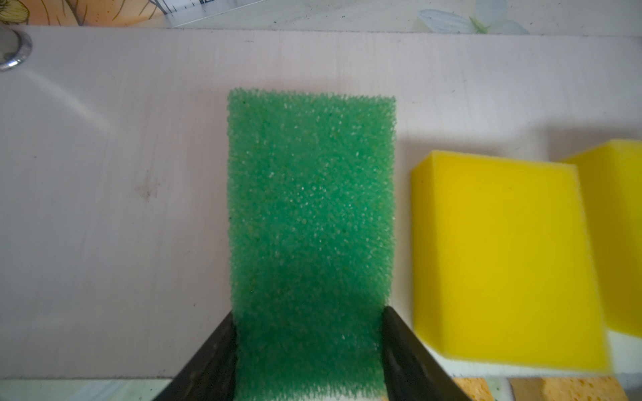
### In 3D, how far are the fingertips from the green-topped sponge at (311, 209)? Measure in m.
0.046 meters

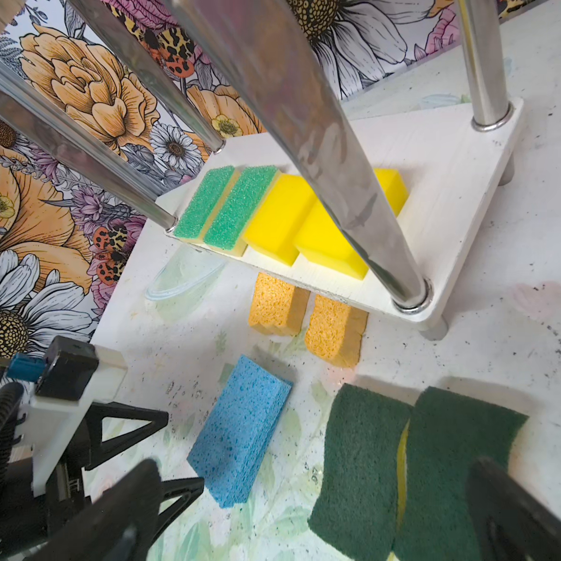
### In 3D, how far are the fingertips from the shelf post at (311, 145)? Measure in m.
0.111 meters

